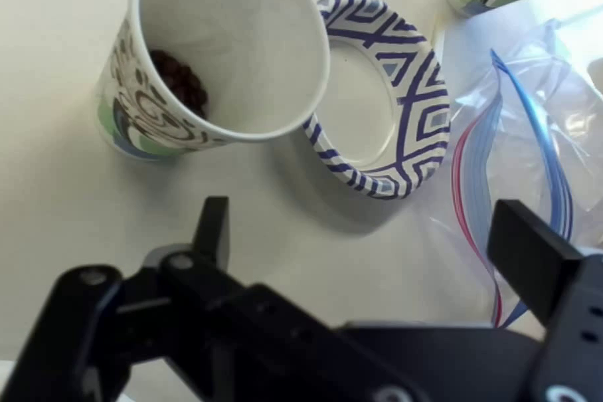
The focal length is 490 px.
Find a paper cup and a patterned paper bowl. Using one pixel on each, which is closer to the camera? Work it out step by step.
Paper cup: at (220, 5), depth ≈ 23.5 cm
Patterned paper bowl: at (377, 128), depth ≈ 38.6 cm
Comparison: 23.5 < 38.6
Closer to the camera: paper cup
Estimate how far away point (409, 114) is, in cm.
39.3
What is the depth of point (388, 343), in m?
0.090
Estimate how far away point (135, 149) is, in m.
0.255
